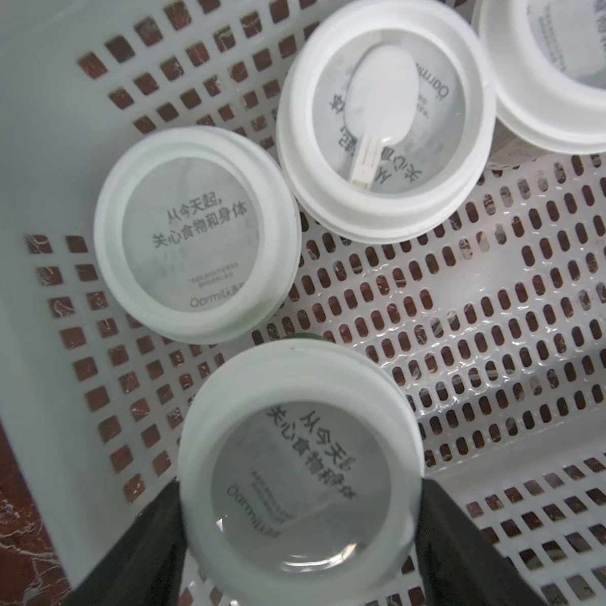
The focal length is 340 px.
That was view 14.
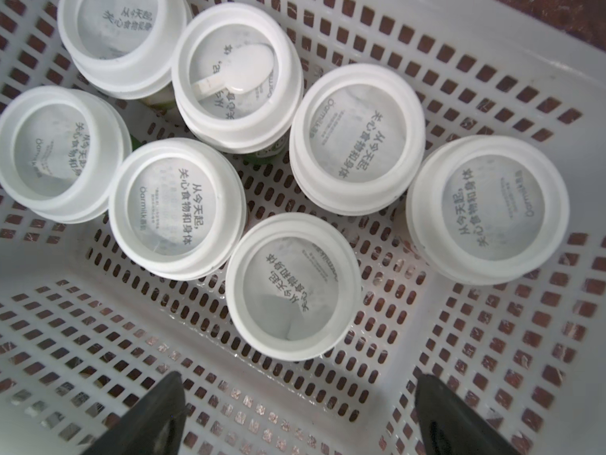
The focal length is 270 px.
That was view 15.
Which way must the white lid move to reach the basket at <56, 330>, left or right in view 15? left
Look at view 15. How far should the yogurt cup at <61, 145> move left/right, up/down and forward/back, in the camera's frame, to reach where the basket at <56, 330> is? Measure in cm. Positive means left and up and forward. 2.2, -10.5, 2.1
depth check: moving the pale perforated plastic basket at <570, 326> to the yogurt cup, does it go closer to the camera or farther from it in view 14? closer
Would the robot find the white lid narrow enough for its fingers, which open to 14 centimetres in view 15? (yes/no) yes
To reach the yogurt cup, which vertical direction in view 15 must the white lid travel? up
